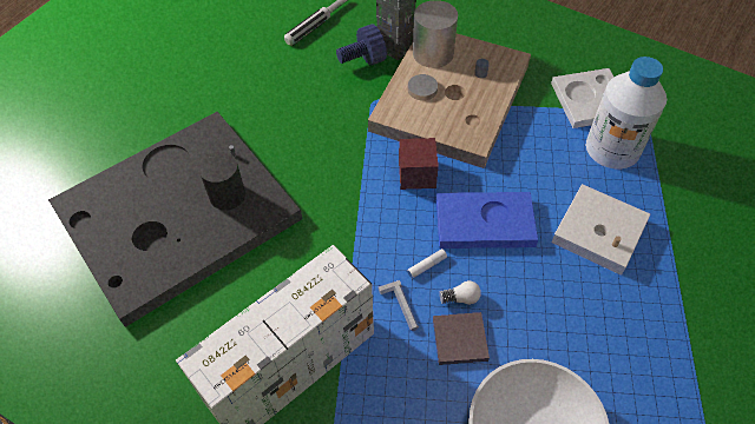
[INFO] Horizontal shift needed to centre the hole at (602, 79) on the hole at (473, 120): 18.1 centimeters
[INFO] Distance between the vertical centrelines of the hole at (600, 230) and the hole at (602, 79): 22.7 centimeters
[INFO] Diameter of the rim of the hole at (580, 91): 3.7 centimeters
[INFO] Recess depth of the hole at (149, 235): 1.6 centimeters
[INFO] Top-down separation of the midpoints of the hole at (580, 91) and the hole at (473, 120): 14.5 centimeters
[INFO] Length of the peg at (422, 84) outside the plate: 0.8 centimeters
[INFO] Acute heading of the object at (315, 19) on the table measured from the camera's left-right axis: 49 degrees
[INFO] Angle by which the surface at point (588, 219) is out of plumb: 90 degrees
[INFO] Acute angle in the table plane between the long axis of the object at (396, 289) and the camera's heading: 19 degrees
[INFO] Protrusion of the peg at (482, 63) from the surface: 1.7 centimeters
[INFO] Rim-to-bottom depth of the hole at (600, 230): 1.3 centimeters
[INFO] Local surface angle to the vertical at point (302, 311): 90 degrees
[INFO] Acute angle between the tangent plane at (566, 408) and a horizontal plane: 33 degrees
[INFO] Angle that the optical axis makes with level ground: 56 degrees
